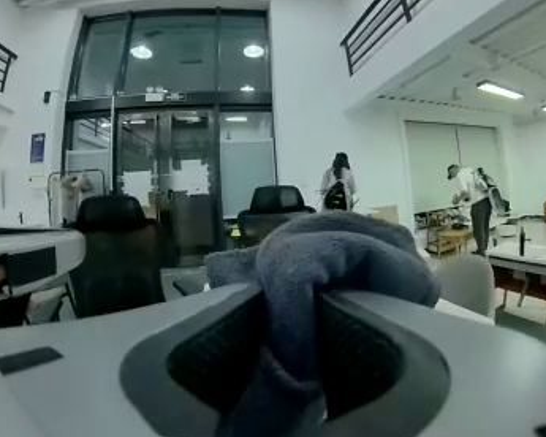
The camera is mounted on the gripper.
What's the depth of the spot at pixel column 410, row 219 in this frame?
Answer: ~3.93 m.
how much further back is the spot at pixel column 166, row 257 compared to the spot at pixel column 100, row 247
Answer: ~2.54 m.
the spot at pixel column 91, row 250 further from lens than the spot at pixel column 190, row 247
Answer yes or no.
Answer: No.
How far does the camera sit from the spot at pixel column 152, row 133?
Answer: ~3.35 m.
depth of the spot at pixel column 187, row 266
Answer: ~3.67 m.
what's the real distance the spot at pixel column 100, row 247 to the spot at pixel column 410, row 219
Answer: ~4.37 m.
